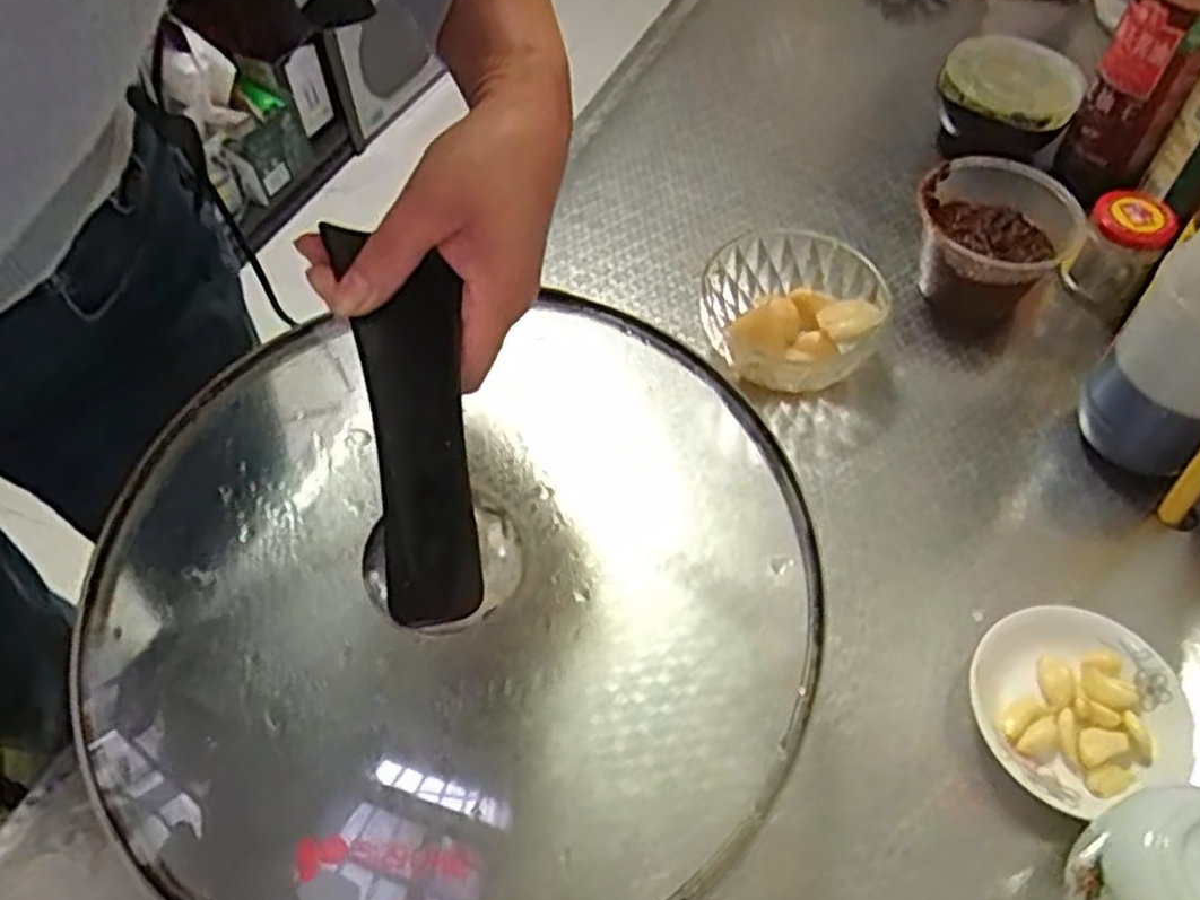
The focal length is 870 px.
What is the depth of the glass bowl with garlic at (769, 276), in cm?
57.6
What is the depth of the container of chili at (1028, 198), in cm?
61.5
